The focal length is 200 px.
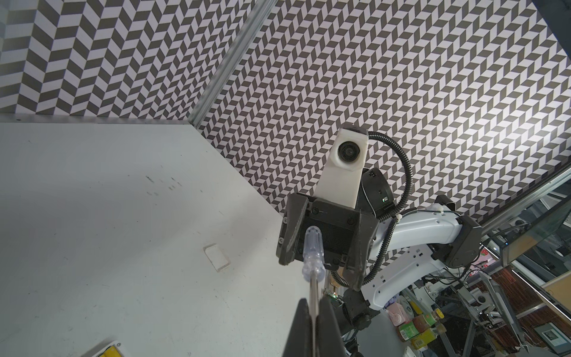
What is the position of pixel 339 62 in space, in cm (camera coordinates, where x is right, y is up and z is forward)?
(10.8, 40.5, 65.2)

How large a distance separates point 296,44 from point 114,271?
0.715m

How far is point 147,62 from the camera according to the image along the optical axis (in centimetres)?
47.5

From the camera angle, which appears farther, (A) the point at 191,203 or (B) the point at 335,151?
(A) the point at 191,203

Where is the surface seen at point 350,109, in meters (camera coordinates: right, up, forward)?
(0.152, 0.275, 0.692)

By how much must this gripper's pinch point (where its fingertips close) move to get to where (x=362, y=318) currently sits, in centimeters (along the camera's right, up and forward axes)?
(14.3, -24.9, 42.9)

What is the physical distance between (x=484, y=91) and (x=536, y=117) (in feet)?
0.594

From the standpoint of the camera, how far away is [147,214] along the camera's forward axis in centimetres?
39.3

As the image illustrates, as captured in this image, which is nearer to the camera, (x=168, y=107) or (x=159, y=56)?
(x=159, y=56)

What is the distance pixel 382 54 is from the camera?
0.630 metres

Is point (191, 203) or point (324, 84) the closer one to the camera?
point (191, 203)

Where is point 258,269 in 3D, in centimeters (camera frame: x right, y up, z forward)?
(-12.2, -17.8, 51.0)

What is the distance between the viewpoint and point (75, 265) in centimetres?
27.5

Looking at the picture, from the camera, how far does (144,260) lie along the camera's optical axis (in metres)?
0.338

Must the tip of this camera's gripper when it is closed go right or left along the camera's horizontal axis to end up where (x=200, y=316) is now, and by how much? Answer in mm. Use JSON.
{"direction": "left", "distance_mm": 184}

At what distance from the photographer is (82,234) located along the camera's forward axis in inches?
11.87

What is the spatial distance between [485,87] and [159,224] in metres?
0.949

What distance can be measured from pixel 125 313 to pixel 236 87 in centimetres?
67.7

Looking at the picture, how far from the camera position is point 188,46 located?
0.534m

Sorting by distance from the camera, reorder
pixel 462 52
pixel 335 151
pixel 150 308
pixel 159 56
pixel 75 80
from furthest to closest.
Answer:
1. pixel 462 52
2. pixel 159 56
3. pixel 75 80
4. pixel 150 308
5. pixel 335 151

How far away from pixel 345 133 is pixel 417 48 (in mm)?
614

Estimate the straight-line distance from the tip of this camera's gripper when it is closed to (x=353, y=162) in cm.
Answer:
15.9

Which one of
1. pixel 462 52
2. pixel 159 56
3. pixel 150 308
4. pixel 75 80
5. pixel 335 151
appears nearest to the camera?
pixel 335 151

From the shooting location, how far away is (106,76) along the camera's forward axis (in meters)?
0.427

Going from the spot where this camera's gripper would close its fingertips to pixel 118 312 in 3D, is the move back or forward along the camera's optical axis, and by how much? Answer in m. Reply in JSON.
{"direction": "forward", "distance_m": 0.181}

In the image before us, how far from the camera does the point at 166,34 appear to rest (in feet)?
1.534

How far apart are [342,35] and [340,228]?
0.657 m
